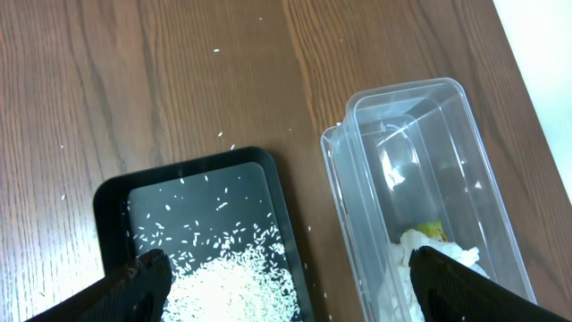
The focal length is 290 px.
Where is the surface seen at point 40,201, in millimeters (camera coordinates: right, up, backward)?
(-268, -44, -311)

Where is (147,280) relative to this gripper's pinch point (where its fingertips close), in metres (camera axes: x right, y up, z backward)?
(-0.041, -0.001, 0.011)

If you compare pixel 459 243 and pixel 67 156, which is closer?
pixel 67 156

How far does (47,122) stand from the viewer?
1.072ft

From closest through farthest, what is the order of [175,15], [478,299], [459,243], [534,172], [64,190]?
[478,299]
[64,190]
[459,243]
[175,15]
[534,172]

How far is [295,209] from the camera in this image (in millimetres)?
353

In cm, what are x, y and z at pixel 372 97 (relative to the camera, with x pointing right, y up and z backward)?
(8.1, 6.2, -27.8)

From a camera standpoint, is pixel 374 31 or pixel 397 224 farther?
pixel 374 31

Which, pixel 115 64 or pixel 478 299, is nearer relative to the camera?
pixel 478 299

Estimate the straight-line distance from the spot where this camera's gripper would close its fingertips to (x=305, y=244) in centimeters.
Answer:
26.1

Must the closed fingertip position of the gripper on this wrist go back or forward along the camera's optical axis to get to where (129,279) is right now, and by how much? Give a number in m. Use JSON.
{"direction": "back", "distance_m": 0.019}

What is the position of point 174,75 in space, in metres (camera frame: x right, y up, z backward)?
(-0.141, 0.107, -0.360)

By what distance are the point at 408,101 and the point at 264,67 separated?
0.18 meters

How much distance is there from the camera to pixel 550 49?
406 millimetres

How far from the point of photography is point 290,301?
330 mm

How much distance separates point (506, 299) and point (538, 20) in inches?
20.64

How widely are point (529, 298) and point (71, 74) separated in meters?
0.55

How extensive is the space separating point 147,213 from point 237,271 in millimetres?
120

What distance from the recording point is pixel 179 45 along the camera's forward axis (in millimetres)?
368

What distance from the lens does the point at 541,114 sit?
43.3 centimetres

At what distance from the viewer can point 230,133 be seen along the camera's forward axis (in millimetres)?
357

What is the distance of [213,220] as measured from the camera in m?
0.33

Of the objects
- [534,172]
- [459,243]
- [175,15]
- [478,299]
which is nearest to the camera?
[478,299]

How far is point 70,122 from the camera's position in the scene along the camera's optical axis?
33.0 centimetres

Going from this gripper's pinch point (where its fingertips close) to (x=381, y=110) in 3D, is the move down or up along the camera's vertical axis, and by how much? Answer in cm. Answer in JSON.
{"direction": "up", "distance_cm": 9.3}

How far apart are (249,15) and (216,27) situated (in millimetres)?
48

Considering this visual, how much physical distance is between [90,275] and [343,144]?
310 mm
